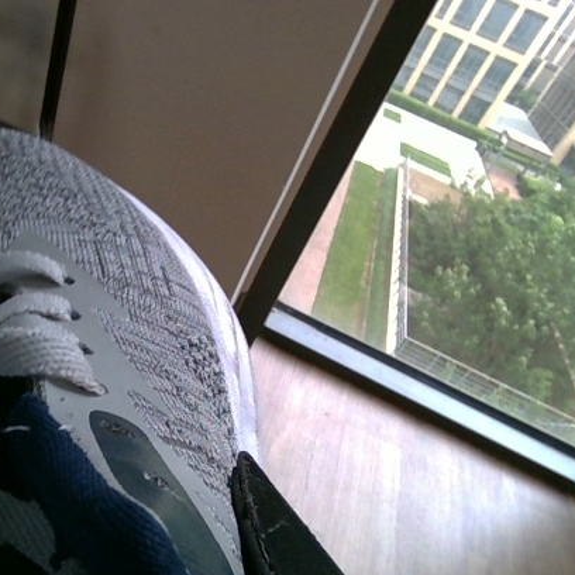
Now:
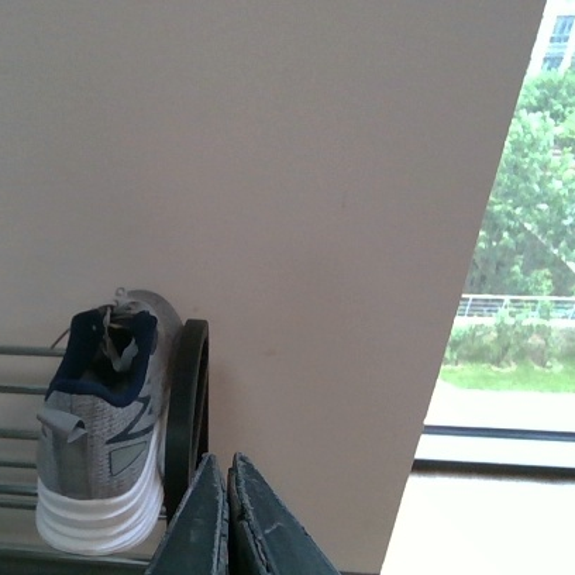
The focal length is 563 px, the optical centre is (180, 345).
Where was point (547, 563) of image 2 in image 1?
out of view
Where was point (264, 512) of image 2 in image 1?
on the gripper
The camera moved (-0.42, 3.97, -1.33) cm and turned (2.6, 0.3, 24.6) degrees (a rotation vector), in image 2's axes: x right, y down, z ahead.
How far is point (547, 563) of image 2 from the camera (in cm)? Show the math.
In image 1: out of view, so can't triangulate
Estimated depth ≈ 94.7 cm
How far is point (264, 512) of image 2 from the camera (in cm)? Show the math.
In image 1: it moves with the camera, so can't triangulate
Estimated depth ≈ 8.1 cm
